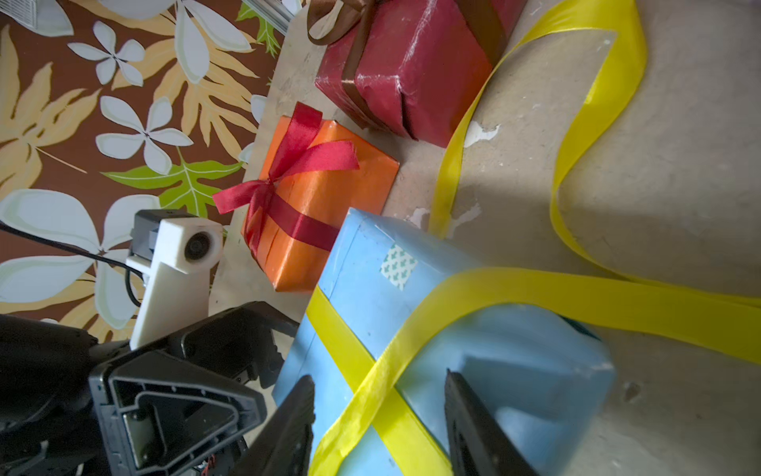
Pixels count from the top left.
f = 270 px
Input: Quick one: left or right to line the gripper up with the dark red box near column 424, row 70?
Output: right
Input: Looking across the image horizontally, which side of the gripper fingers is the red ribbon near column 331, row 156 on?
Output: left
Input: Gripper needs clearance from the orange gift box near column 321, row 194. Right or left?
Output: right
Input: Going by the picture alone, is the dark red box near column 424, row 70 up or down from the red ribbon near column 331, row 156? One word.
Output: up
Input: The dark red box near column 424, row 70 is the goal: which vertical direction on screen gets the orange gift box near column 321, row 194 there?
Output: up
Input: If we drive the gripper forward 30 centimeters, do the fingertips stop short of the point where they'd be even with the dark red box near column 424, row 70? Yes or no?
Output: no
